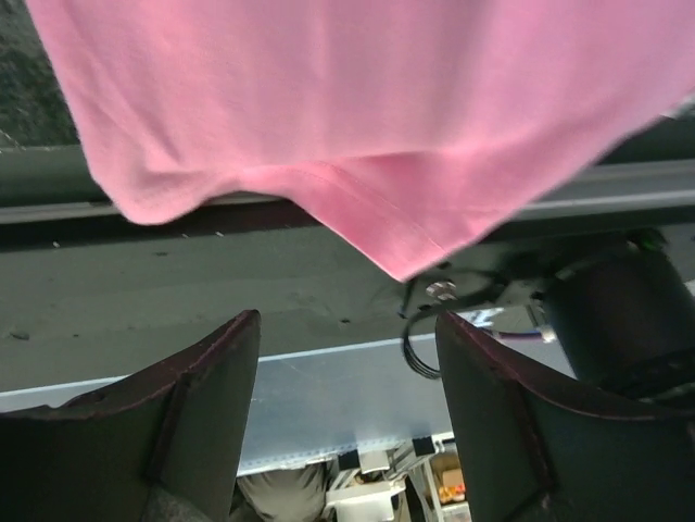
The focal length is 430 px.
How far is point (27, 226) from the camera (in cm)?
14.7
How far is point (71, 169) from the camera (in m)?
0.127
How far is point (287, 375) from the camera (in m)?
0.294
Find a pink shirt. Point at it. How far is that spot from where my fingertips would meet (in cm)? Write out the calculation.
Where the fingertips would meet: pixel (346, 321), depth ≈ 14.9 cm
Pink shirt: pixel (411, 120), depth ≈ 13.1 cm
Ahead = object depth - fingertip depth = 13.1 - 14.9 = -1.8 cm
Right of the fingertips ≈ 2.0 cm
Down from the fingertips ≈ -6.4 cm
Straight-line distance = √(ahead² + right² + down²) = √((-1.8)² + 2.0² + (-6.4)²) = 6.9 cm
